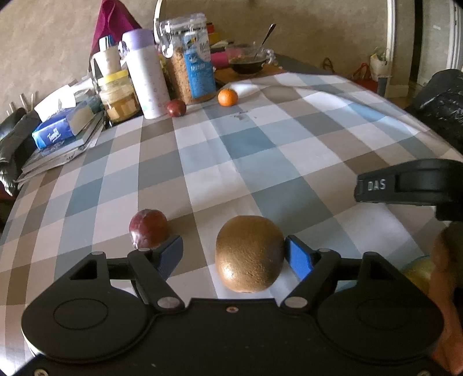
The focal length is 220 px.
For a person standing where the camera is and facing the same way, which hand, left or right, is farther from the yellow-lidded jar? Right.
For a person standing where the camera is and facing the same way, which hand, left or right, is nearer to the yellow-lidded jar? Left.
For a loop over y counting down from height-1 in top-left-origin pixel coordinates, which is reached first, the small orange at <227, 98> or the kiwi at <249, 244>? The kiwi.
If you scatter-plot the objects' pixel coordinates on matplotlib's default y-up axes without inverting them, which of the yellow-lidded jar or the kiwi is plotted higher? The kiwi.
